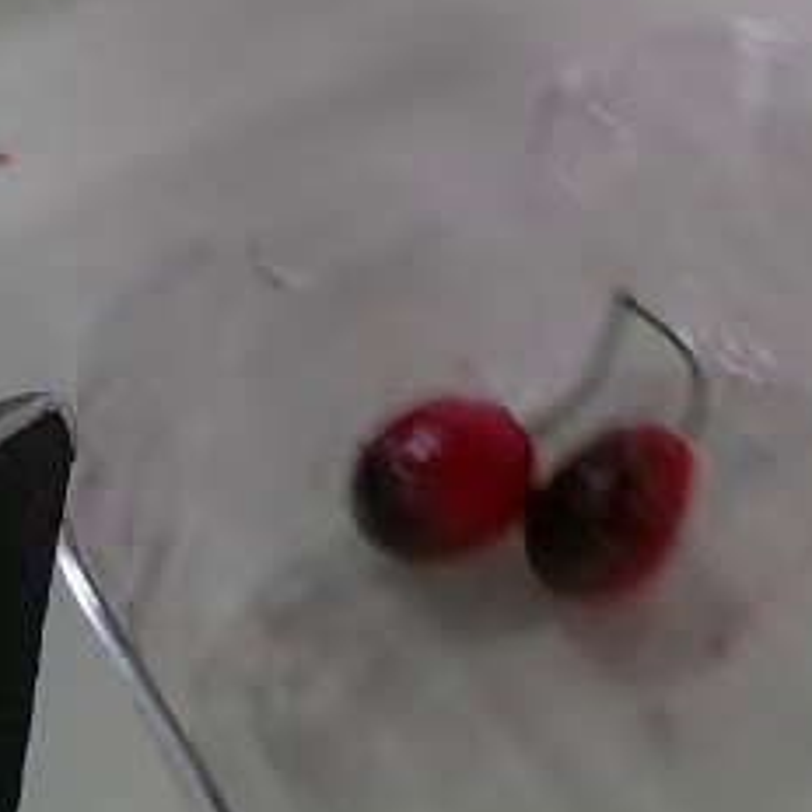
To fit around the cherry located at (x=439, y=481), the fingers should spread three centimetres.
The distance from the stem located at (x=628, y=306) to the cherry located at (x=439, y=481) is seven centimetres.
